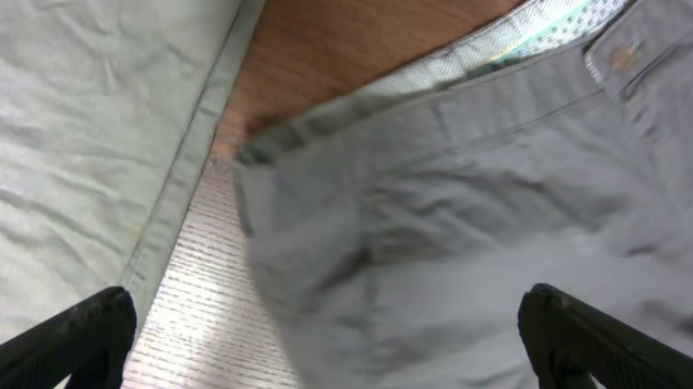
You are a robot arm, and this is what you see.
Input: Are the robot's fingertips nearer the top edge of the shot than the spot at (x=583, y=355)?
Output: Yes.
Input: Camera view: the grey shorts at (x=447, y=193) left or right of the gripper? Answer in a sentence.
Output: It's right for the grey shorts at (x=447, y=193).
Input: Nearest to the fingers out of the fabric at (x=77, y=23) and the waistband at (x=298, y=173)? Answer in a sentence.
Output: The waistband sits closer.
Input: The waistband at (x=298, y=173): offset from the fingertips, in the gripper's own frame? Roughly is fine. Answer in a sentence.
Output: It's 2 cm left, 4 cm down and 15 cm forward.
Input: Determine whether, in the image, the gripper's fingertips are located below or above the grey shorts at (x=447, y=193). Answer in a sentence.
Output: In the image, the gripper's fingertips are below the grey shorts at (x=447, y=193).
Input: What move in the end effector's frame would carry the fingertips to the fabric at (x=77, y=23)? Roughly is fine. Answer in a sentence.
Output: The fingertips will meet the fabric at (x=77, y=23) after a gripper-frame move of 13 cm left, 4 cm up and 15 cm forward.
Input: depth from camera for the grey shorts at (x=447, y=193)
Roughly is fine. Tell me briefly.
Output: Depth: 27 cm.
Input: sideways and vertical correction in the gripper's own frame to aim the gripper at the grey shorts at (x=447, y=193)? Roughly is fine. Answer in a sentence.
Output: Shift 8 cm right and 6 cm down.
